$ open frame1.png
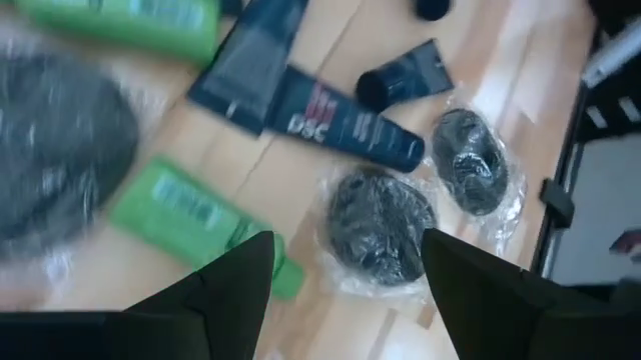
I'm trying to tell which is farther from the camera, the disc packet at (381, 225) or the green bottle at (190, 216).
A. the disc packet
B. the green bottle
A.
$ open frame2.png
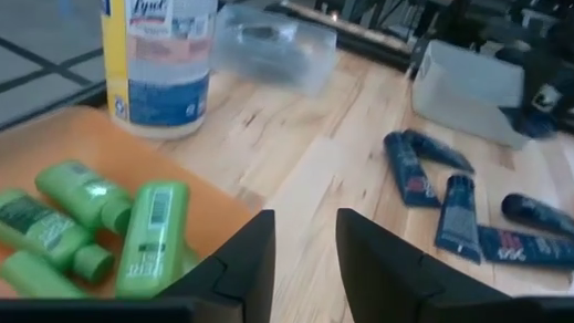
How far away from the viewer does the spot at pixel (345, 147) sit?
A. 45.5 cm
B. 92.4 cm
A.
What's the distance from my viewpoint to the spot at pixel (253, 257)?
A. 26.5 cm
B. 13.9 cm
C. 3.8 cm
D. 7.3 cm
D.
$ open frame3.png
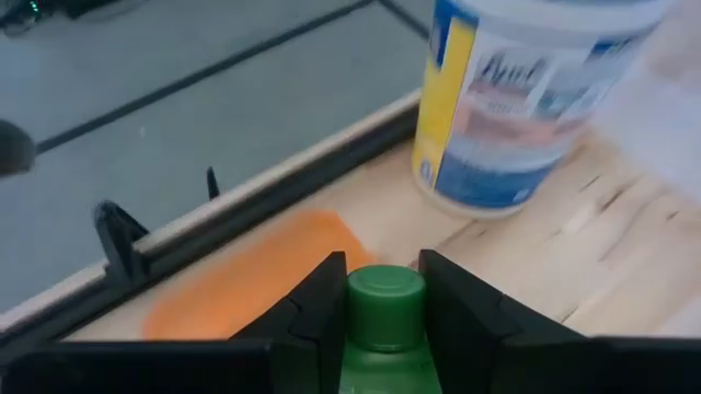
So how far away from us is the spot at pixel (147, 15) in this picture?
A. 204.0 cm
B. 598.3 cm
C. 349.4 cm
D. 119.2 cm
A.
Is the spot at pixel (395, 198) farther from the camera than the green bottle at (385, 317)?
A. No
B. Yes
B.
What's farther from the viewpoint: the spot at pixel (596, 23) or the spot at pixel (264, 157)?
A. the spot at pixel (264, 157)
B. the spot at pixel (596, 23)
A.
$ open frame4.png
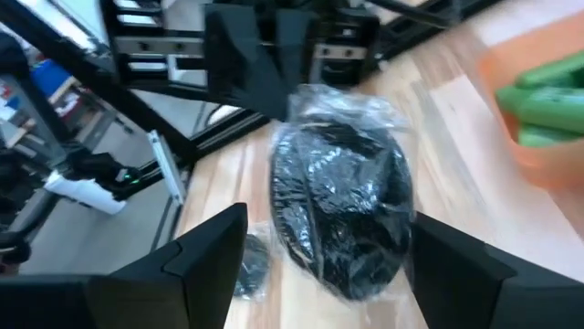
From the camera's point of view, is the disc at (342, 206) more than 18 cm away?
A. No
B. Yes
A.
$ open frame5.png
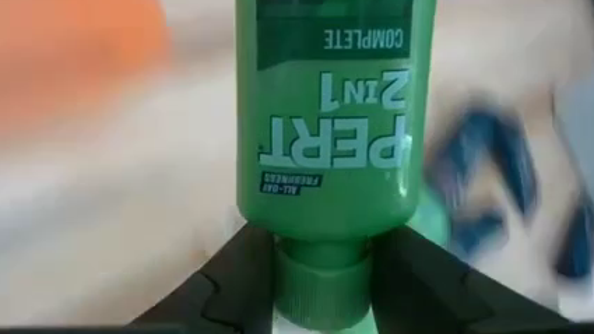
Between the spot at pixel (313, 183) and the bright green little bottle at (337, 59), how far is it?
2.3 cm
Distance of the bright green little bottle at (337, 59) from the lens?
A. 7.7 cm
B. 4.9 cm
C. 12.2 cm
A.
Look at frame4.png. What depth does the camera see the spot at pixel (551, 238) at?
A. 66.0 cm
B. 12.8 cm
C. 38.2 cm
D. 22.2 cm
D.
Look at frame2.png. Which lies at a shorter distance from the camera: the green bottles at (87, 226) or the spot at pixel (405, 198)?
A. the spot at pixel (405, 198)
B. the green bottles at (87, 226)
B.
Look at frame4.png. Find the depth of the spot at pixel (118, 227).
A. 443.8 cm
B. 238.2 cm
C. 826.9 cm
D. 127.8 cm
B.
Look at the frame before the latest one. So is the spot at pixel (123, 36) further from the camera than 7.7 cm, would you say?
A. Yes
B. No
A.
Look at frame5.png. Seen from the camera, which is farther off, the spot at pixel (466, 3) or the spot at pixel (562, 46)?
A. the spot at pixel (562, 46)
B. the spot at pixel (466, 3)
A.
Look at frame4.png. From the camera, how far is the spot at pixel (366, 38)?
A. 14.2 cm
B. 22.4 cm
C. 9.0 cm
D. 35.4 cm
B.
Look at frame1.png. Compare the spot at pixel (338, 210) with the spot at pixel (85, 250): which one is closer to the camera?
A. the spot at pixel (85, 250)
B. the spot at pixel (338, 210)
A.
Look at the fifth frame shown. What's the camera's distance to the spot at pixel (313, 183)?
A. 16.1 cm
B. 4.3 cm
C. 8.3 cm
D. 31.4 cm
C.
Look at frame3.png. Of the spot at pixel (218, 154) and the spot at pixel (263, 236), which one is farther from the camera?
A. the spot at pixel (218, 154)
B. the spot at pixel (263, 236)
A.
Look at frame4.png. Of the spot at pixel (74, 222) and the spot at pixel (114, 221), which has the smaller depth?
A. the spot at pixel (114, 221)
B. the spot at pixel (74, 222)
A.
